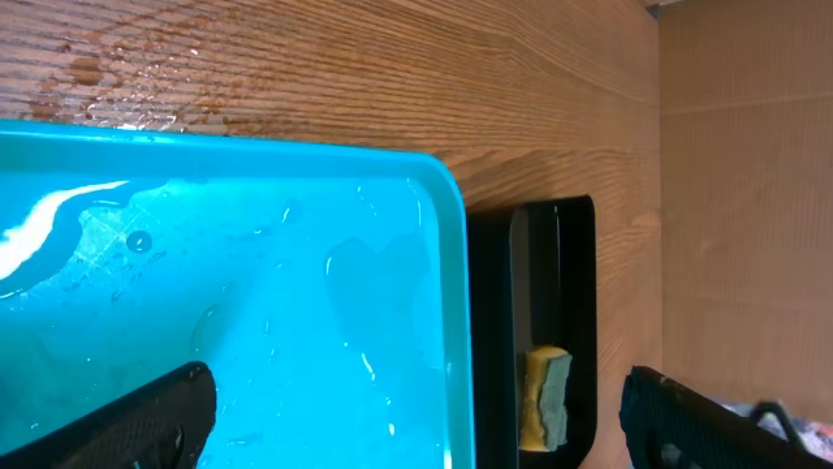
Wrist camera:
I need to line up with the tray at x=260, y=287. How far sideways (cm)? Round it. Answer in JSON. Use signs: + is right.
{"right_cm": -7}
